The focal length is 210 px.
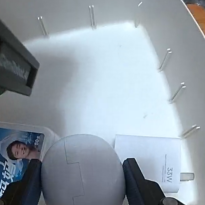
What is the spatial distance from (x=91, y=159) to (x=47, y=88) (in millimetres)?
121

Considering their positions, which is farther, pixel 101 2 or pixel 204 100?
pixel 101 2

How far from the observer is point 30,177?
89 millimetres

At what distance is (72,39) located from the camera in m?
0.22

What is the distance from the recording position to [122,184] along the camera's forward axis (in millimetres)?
97

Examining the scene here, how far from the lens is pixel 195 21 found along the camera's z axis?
4.89 inches

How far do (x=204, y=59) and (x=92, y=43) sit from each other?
129 mm

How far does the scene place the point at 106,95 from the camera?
7.63 inches

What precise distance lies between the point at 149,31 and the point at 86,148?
158 millimetres

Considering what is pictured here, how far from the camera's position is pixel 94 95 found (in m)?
0.19

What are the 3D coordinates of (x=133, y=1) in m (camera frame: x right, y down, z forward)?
(0.035, -0.107, 0.199)

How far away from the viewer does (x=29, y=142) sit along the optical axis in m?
0.12

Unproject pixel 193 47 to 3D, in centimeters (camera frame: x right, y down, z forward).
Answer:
(6.6, -4.0, 13.5)

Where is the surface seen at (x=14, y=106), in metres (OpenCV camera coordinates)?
(-0.087, 0.004, 0.192)

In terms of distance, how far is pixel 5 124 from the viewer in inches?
5.20

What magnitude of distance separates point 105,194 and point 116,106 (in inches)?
4.21

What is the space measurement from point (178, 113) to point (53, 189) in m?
0.13

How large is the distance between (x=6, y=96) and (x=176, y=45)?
171 mm

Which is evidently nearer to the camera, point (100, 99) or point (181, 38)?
point (181, 38)

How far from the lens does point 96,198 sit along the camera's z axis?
0.09 metres

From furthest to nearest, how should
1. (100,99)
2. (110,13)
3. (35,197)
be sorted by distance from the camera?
(110,13) → (100,99) → (35,197)

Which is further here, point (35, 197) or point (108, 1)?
point (108, 1)

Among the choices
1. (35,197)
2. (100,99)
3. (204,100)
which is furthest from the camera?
(100,99)
